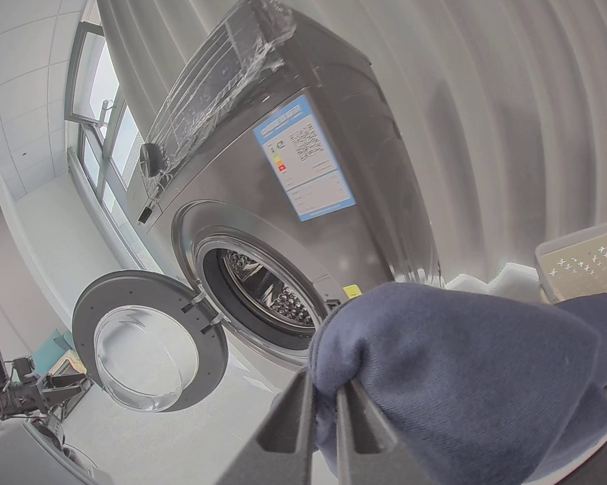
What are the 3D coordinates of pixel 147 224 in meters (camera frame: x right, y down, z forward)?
(-0.387, -0.048, 0.483)

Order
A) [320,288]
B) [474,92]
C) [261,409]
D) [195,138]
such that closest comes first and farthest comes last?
[195,138]
[320,288]
[474,92]
[261,409]

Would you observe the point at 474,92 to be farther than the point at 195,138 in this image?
Yes

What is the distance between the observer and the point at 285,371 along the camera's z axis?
55.7 centimetres

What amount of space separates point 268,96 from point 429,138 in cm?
63.4

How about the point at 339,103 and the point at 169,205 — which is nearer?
the point at 339,103

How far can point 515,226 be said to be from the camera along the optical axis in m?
0.581

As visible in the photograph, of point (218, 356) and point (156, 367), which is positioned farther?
point (218, 356)

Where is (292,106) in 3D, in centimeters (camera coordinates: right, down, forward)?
(-1.1, -12.0, 17.7)

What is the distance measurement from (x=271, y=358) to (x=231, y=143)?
53.2cm

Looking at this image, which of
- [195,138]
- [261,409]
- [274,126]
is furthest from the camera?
[261,409]

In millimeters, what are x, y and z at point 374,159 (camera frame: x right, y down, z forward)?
(81, -97, 240)

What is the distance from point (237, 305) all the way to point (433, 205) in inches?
27.31

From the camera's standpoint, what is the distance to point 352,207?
0.202 m

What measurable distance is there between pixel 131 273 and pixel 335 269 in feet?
1.679

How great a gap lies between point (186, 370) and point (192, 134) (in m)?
0.554

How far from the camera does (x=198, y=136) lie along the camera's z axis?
24.0 cm

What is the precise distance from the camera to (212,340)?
0.533m

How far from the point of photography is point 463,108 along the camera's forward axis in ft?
1.498

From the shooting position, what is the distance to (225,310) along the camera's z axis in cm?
53.0

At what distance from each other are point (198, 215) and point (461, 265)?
92.5 centimetres

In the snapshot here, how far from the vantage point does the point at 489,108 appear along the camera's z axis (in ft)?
1.534

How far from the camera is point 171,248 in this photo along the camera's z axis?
0.482 m
